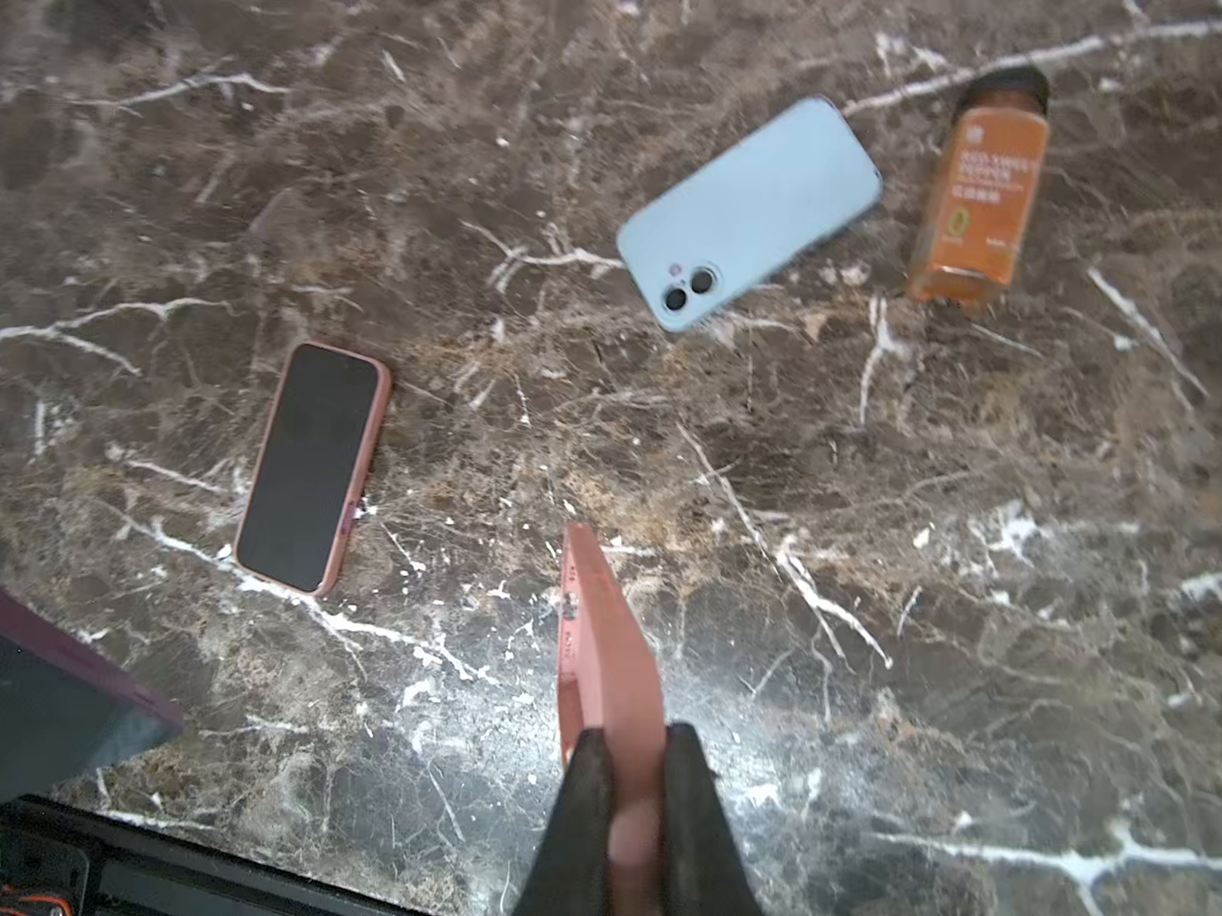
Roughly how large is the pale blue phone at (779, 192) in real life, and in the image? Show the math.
True span ≈ 15.0 cm
Endpoints: (639, 288), (857, 139)
Apparent span = √((857 − 639)² + (288 − 139)²) = 264 px
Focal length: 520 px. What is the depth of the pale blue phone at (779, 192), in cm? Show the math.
Depth = focal length × true span / apparent span = 520 × 15.0 / 264 = 29.5 cm
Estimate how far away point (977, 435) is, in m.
0.289
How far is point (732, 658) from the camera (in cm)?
29.9
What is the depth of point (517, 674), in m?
0.318
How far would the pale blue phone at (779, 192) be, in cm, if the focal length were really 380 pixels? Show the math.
Depth = focal length × true span / apparent span = 380 × 15.0 / 264 = 21.6 cm
